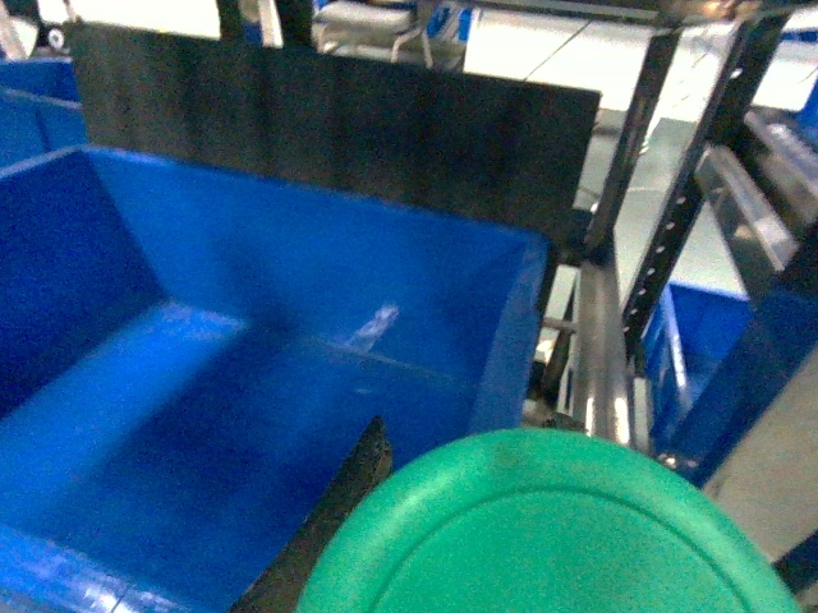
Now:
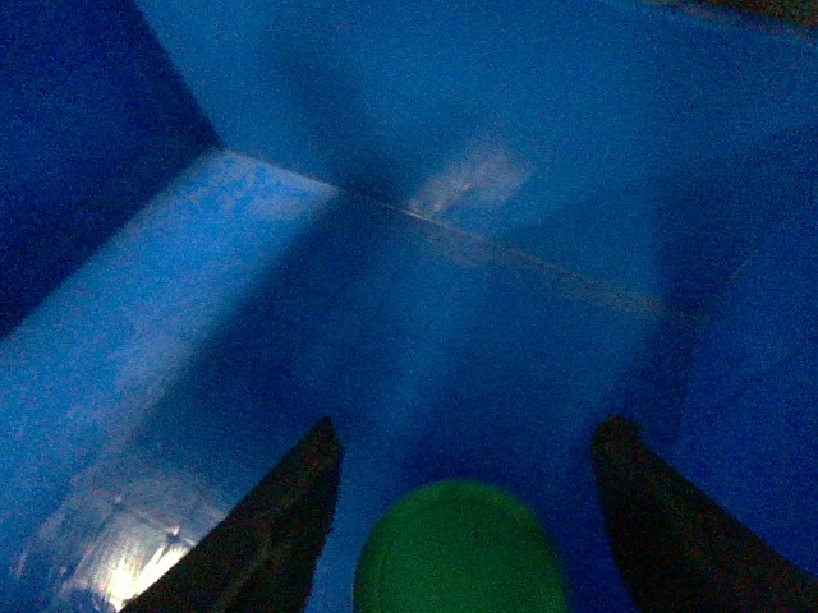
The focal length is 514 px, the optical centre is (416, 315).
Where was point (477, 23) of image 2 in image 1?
[325, 222]
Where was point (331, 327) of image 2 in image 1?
[240, 405]
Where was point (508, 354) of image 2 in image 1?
[359, 414]
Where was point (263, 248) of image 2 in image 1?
[195, 360]
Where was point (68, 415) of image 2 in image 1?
[41, 468]
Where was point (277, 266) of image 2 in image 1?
[204, 371]
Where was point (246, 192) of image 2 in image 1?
[184, 327]
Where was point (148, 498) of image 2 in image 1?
[100, 514]
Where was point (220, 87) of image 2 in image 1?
[172, 260]
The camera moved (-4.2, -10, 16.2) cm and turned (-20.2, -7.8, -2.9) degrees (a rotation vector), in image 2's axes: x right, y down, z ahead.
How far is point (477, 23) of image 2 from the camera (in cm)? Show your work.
Same point in image 1: (325, 222)
Lens distortion: small
Without the rotation = (325, 222) rotated by (20.2, 7.8, 2.9) degrees = (399, 12)
Disparity in x = 399 − 477 = -78 px
Pixels from centre = 399 − 416 = -17 px
Depth = (focal length × move right − pixels from centre × move ahead) ÷ disparity = (514 × (-4.2) − (-17) × 16.2) ÷ (-78) = (-2158.8 − (-275.4)) ÷ (-78) = -1883.4 ÷ (-78) = 24.1 cm
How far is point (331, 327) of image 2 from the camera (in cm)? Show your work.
Same point in image 1: (240, 405)
Lens distortion: small
Without the rotation = (240, 405) rotated by (20.2, 7.8, 2.9) degrees = (316, 215)
Disparity in y = 215 − 327 = -112 px
Pixels from centre = 215 − 315 = -100 px
Depth = (focal length × move down − pixels from centre × move ahead) ÷ disparity = (514 × (-10) − (-100) × 16.2) ÷ (-112) = (-5140 − (-1620)) ÷ (-112) = -3520 ÷ (-112) = 31.4 cm
